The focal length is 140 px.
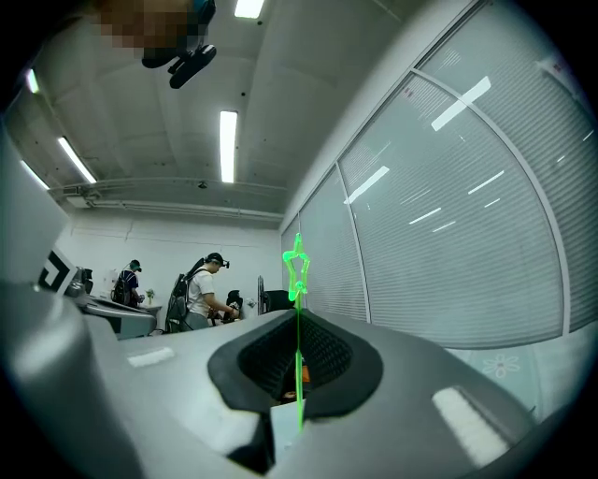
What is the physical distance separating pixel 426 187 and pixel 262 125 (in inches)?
105.22

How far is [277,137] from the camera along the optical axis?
7.691 feet

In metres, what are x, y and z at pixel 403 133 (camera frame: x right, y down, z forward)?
(0.725, -0.735, 0.716)

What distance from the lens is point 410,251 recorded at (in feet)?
2.319

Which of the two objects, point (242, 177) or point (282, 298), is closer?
point (282, 298)

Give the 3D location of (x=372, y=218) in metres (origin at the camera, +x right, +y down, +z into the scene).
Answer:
(0.557, -0.154, 1.002)

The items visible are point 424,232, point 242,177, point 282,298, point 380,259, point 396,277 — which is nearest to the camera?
point 424,232

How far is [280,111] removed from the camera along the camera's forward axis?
1889mm

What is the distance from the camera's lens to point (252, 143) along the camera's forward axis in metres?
2.424

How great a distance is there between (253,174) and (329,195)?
2412 mm

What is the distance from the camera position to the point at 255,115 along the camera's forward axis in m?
1.908

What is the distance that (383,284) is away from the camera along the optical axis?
85.6 centimetres

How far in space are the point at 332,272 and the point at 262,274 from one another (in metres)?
2.136

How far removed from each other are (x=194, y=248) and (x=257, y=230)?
1555mm

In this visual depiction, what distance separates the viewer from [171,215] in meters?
2.774

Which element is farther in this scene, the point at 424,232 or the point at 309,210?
the point at 309,210

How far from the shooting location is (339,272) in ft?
4.286

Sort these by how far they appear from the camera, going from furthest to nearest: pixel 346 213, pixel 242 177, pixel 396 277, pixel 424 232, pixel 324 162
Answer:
pixel 242 177 → pixel 324 162 → pixel 346 213 → pixel 396 277 → pixel 424 232

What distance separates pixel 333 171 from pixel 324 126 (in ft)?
2.856

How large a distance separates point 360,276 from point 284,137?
2.702 metres

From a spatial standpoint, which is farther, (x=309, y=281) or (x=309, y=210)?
(x=309, y=210)

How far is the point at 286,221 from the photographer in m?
3.074

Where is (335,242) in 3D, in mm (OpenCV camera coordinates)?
(372, 41, 1403)
